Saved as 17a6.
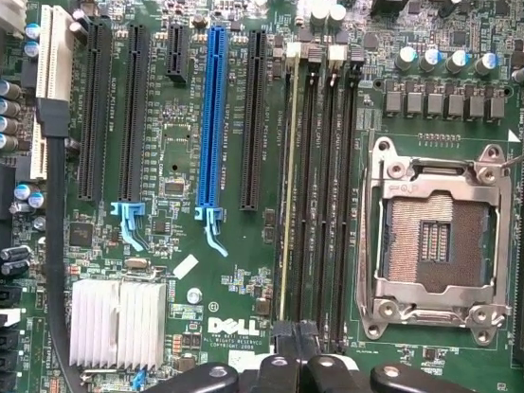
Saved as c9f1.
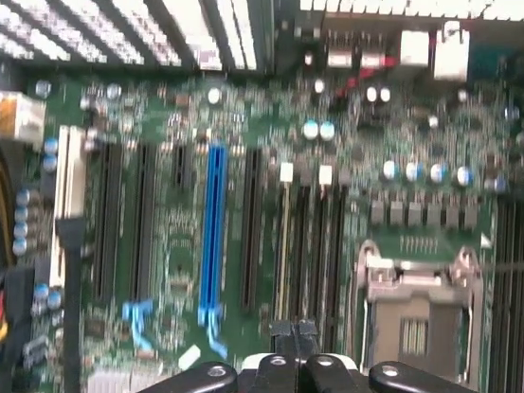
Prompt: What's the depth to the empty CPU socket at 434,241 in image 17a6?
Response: 18.5 cm

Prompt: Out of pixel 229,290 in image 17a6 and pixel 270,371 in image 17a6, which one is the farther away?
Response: Pixel 229,290 in image 17a6

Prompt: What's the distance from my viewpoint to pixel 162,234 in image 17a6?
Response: 19.4 cm

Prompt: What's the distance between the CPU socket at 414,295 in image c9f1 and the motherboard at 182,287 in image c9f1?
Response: 13.1 cm

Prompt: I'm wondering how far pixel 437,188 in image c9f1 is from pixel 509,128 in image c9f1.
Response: 5.5 cm

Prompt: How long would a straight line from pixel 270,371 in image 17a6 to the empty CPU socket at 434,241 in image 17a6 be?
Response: 12.3 cm

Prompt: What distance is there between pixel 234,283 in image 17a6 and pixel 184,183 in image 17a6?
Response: 5.7 cm

